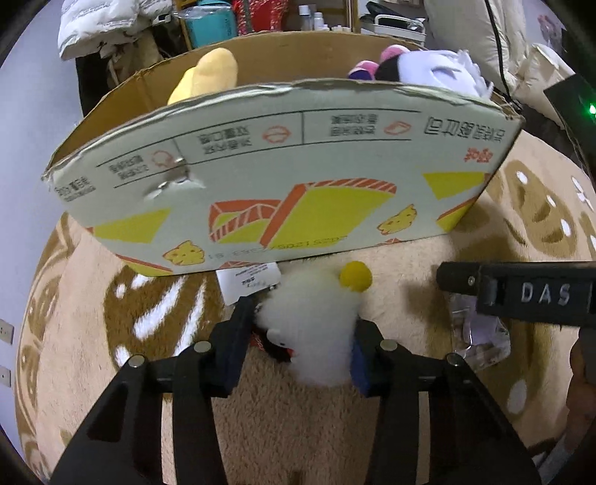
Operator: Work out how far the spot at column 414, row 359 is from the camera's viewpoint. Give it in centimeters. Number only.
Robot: 7
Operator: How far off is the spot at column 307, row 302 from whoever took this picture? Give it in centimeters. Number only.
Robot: 9
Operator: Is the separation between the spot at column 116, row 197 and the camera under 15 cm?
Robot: Yes
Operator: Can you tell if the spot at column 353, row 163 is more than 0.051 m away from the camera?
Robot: Yes
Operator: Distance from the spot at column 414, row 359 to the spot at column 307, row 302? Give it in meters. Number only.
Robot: 0.05
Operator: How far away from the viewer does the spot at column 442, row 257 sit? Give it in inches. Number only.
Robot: 6
